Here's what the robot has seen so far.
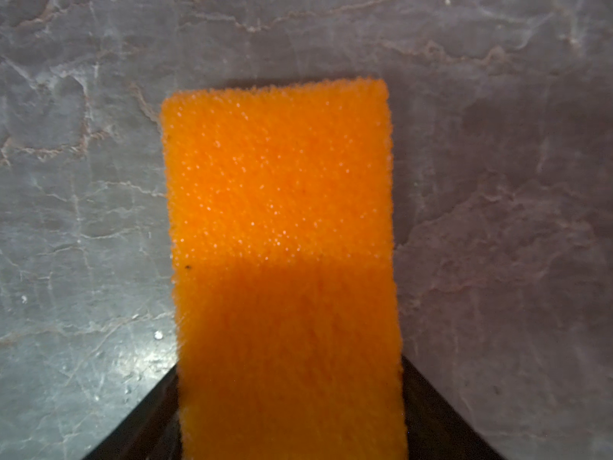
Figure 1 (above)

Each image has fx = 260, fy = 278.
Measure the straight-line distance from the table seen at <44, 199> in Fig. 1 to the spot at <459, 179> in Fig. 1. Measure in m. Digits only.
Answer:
0.157
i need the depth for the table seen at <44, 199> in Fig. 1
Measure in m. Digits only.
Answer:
0.091
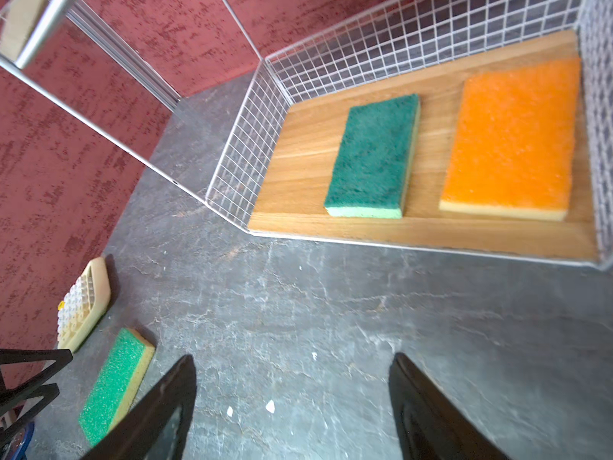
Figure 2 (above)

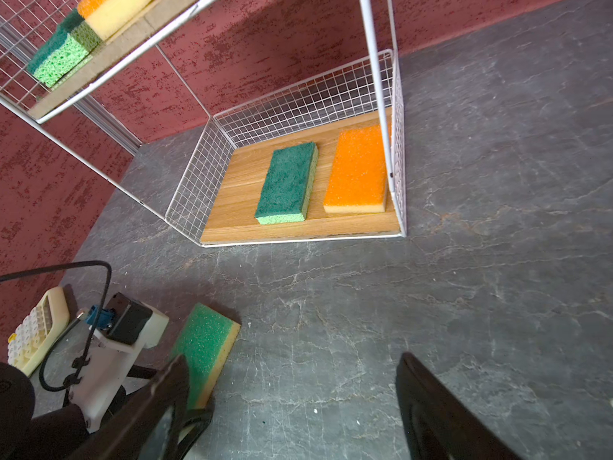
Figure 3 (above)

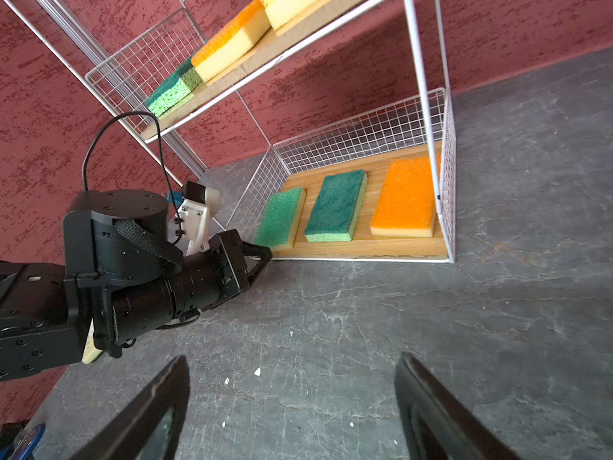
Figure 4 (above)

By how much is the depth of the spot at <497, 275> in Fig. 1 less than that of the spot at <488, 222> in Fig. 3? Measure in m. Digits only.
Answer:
0.160
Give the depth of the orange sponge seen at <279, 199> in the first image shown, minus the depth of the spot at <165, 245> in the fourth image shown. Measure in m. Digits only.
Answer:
-0.138
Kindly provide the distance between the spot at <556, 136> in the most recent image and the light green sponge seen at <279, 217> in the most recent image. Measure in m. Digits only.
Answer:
0.367
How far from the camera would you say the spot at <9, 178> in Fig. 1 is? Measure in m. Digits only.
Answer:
0.090
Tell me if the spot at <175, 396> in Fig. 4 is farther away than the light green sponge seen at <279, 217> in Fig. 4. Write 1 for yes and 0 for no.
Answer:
0
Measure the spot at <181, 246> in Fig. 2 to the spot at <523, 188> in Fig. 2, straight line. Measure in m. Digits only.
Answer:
0.404
